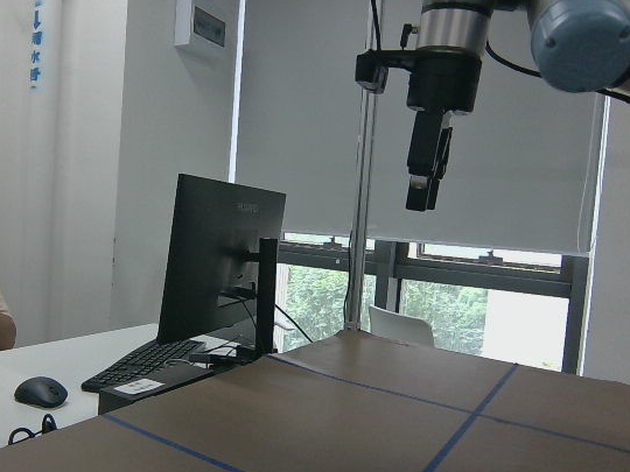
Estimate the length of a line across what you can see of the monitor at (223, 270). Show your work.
Physical span ≈ 31.4 cm
Edge pixels: (216, 330), (235, 185)
Apparent span = sqrt((235 - 216)^2 + (330 - 185)^2) = 146 px
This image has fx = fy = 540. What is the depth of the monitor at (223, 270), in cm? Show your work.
Distance = focal length * physical span / apparent span = 540 * 31.4 / 146 = 116.1 cm
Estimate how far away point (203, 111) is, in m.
2.743
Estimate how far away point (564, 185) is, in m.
2.231
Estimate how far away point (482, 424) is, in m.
0.790
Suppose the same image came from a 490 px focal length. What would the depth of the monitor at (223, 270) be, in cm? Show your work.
Distance = focal length * physical span / apparent span = 490 * 31.4 / 146 = 105.4 cm
